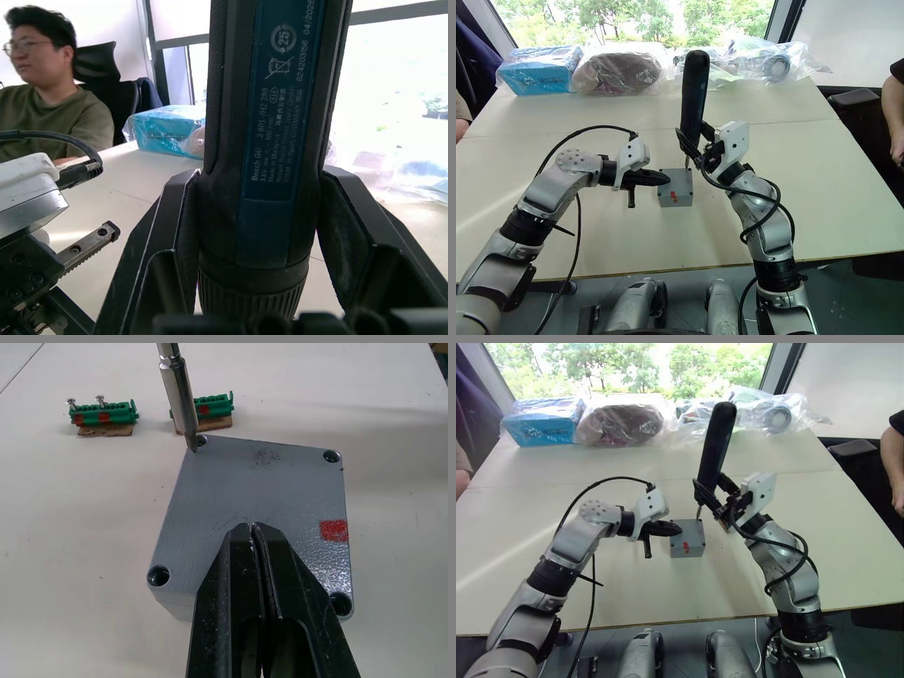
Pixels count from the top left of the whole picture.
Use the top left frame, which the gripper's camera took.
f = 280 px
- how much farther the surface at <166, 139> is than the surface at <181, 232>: 60.2 centimetres
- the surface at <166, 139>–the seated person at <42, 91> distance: 56.5 centimetres
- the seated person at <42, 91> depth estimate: 91.0 centimetres
